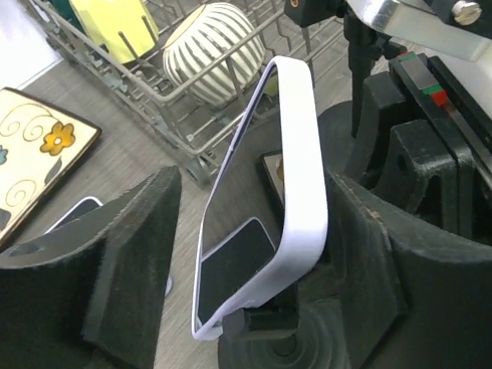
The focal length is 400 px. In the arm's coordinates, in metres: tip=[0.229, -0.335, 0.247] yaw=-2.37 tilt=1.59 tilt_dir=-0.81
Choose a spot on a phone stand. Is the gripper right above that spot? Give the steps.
Phone stand: pixel (282, 335)
Where the gripper would land: (304, 330)
Offset right in the image: about 0.005 m (measured in the arm's xy plane; from this camera angle, the point appears left of the landing spot)
Offset up in the image: about -0.047 m
Image right, in the arm's axes = (cos(yaw), sin(yaw)) = (cos(-2.37), sin(-2.37)) = (-0.717, -0.697)
Image up, in the arm's axes = (-sin(yaw), cos(yaw)) = (0.697, -0.717)
Move = offset right * image right + offset up * image up = 0.005 * (-0.717, -0.697) + (-0.047) * (0.697, -0.717) = (-0.036, 0.030) m
New position = tip + move = (0.229, -0.335) + (-0.036, 0.030) = (0.193, -0.305) m
Distance to move = sqrt((-0.036)^2 + 0.030^2) = 0.047 m
Lined up (within 0.02 m)? 0.047 >= 0.02, so no
